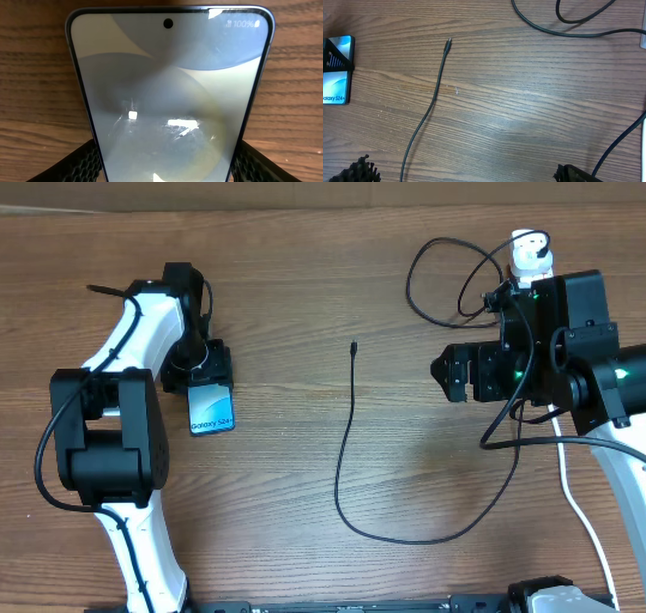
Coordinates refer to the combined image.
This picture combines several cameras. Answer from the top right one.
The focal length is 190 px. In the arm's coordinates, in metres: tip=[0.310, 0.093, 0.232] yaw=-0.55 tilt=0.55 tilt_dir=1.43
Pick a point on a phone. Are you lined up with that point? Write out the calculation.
Phone: pixel (336, 78)
Where the gripper would land: (502, 134)
Gap right in the picture ≈ -0.360 m
Gap up in the picture ≈ 0.111 m
Picture right, in the arm's axes = (cos(yaw), sin(yaw)) = (cos(-0.55), sin(-0.55)) = (0.853, -0.523)
Picture up, in the arm's axes = (-sin(yaw), cos(yaw)) = (0.523, 0.853)
Move = gap right * picture right + gap up * picture up = -0.360 * (0.853, -0.523) + 0.111 * (0.523, 0.853) = (-0.249, 0.283) m
Target = tip + move = (0.310, 0.093) + (-0.249, 0.283) = (0.061, 0.376) m
Distance to move = sqrt((-0.249)^2 + 0.283^2) = 0.377 m
Lined up (within 0.02 m)? 0.377 >= 0.02, so no
